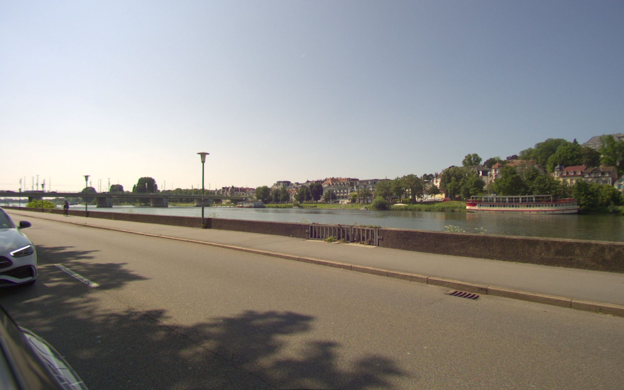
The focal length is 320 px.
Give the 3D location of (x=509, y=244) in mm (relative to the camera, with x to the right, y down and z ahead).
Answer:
(4957, 1210, 7937)

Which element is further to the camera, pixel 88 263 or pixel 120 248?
pixel 120 248

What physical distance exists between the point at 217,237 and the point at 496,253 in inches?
392

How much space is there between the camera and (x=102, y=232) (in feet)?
58.3

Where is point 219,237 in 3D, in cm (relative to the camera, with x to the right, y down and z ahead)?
(-362, 175, 1343)

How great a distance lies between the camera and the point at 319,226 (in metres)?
12.0

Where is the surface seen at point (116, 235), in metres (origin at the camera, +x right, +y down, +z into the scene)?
(-9.23, 1.95, 15.70)

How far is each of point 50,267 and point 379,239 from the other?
28.4ft

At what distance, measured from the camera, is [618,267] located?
6662mm

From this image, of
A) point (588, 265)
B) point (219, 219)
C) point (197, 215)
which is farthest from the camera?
point (197, 215)

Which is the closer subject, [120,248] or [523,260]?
[523,260]

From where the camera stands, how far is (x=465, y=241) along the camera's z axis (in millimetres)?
8589

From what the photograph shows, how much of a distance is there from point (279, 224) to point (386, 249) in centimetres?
502

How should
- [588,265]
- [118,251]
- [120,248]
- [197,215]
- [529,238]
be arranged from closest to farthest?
[588,265] → [529,238] → [118,251] → [120,248] → [197,215]

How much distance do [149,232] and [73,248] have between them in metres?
5.51

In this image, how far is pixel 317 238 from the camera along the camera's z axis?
39.6 ft

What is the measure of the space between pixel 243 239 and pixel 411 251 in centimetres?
635

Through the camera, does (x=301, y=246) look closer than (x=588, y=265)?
No

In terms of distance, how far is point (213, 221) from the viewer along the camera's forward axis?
54.6ft

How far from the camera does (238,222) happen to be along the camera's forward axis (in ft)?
50.2

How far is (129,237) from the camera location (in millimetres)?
14735

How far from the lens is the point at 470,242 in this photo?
8.54 m

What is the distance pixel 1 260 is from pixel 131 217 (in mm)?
20390
